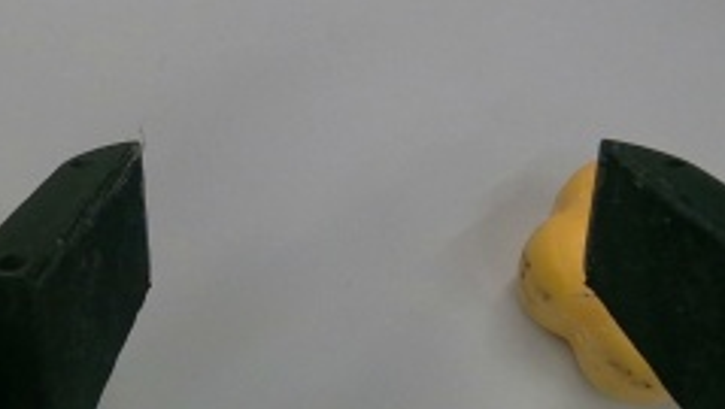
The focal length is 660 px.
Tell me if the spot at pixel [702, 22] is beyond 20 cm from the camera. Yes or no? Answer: Yes
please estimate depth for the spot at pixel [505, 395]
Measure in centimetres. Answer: 18.9 cm from the camera.
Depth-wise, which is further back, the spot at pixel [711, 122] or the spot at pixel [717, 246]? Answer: The spot at pixel [711, 122] is deeper.
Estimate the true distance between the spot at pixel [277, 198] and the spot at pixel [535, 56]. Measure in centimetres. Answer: I get 11.8 cm.
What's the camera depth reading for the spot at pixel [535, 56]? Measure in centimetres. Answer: The depth is 25.8 cm.
